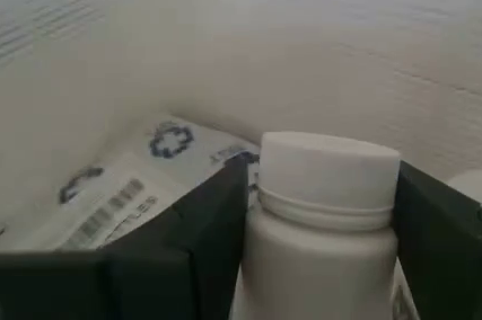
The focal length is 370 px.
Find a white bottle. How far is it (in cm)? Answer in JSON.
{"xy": [320, 257], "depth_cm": 7.9}
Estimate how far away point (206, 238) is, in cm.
6.4
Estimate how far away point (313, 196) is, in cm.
8.3
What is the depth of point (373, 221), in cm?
8.5
